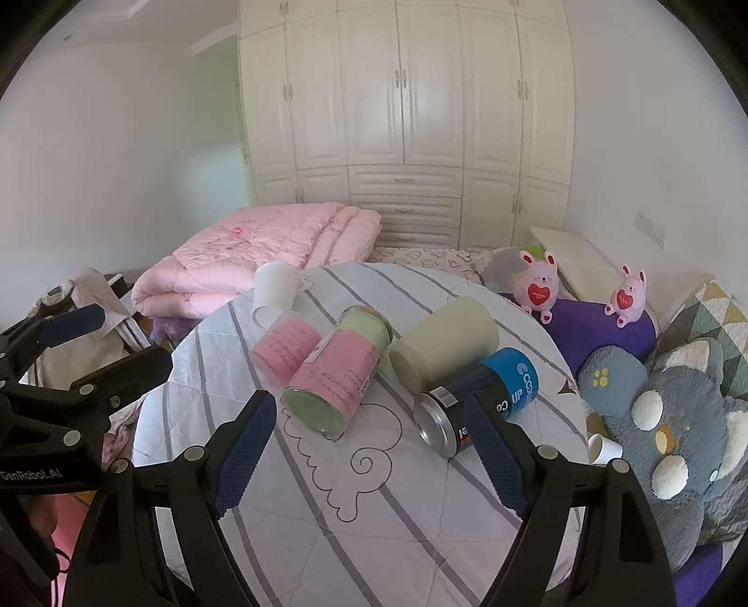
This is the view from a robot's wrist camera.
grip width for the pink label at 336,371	5.8 centimetres
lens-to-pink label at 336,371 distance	24.8 centimetres
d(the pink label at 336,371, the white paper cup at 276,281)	19.8 centimetres
